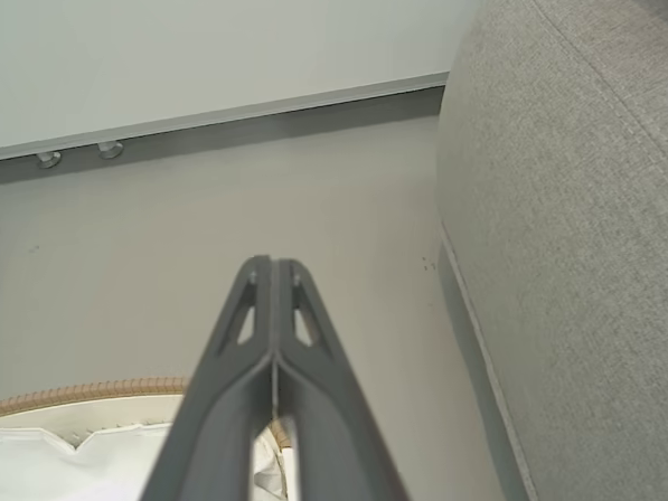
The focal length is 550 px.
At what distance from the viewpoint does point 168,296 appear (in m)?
0.59

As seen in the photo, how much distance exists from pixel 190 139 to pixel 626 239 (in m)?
0.66

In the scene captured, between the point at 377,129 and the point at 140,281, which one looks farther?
the point at 377,129

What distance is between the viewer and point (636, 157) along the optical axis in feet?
0.81

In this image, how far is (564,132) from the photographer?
0.28 m

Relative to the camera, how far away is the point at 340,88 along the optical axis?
0.70 metres

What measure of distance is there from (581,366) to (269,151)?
1.847ft

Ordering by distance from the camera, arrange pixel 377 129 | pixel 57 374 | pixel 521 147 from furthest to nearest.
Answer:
pixel 377 129 → pixel 57 374 → pixel 521 147

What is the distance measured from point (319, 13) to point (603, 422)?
1.732 feet

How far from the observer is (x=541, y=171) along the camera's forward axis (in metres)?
0.29

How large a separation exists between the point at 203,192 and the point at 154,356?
0.806ft

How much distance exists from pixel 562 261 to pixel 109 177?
2.138 feet

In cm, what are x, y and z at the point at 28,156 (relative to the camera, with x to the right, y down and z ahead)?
(-46.0, -14.2, 76.5)

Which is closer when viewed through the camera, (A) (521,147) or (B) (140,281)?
(A) (521,147)

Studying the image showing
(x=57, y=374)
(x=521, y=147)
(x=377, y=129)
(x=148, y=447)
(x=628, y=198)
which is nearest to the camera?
(x=628, y=198)

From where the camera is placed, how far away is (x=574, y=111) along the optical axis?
11.07 inches

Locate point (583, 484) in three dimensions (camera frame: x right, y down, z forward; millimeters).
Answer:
(109, 103, 262)

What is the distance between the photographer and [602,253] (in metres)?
0.25

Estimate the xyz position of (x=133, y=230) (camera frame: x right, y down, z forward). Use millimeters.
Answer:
(-254, -24, 668)

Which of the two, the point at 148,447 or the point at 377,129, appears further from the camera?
the point at 377,129

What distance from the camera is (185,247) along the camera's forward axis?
2.090 feet

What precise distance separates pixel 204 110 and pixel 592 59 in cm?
51.6

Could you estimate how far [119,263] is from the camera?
2.071 ft
